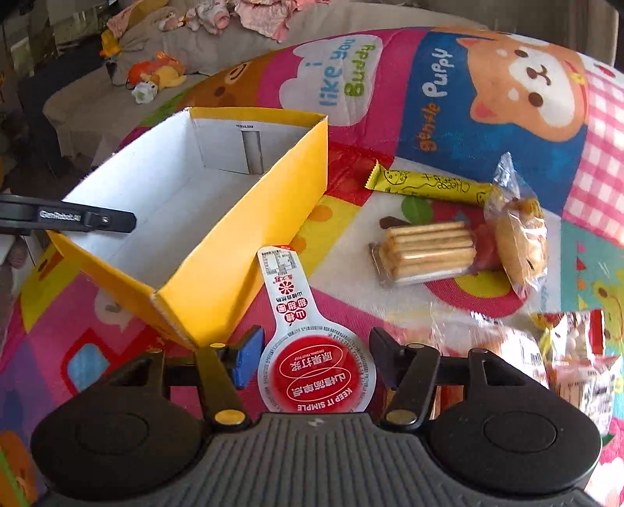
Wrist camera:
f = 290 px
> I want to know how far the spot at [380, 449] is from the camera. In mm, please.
47 millimeters
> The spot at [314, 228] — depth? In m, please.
0.250 meters
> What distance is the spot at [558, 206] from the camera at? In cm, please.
22.8 centimeters
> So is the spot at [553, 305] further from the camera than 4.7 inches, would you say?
yes
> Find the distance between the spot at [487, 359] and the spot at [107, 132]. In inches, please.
48.3 inches
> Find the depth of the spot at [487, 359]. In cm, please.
7.8 centimeters
